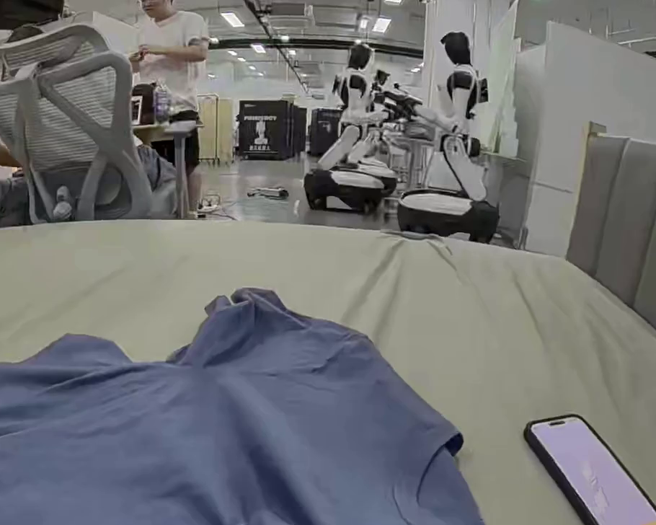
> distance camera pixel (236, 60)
Approximately 23.9 ft.
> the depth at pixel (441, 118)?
Approximately 8.4 ft.
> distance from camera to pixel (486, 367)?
Approximately 1.4 ft.
